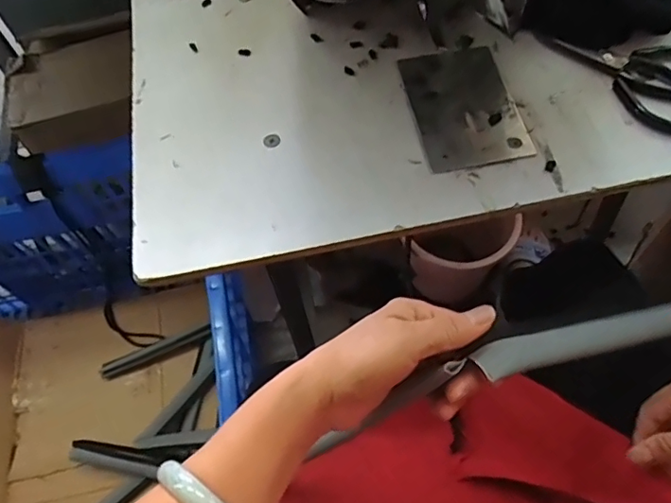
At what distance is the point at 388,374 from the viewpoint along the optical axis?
0.299 m

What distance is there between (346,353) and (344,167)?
0.208 m

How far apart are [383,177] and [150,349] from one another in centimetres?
79.9

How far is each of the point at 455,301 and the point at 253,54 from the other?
719 mm

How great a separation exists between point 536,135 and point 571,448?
27.1 cm

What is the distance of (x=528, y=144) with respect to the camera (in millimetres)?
458

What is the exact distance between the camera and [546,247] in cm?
97.1

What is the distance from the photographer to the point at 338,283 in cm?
114.5

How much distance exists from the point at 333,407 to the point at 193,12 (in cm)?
46.1

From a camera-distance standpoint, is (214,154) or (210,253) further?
(214,154)

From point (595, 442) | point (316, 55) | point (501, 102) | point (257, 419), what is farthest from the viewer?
point (316, 55)

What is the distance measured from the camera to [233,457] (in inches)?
11.81

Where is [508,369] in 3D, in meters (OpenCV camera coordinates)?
(0.107, 0.073, 0.326)

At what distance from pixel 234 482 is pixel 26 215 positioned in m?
0.818

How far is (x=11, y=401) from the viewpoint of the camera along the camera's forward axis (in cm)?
105.8

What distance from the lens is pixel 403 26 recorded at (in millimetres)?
544

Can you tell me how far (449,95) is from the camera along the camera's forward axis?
49.5cm

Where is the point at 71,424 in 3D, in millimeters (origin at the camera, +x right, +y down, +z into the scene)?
(-489, 321, 1044)

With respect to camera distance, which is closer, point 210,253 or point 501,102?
point 210,253

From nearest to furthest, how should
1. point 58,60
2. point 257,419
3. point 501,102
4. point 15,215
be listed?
point 257,419
point 501,102
point 15,215
point 58,60

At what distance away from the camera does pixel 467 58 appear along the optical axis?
0.520 metres

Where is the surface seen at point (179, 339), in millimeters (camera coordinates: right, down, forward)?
(-307, 175, 1094)

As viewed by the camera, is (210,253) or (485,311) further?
(210,253)
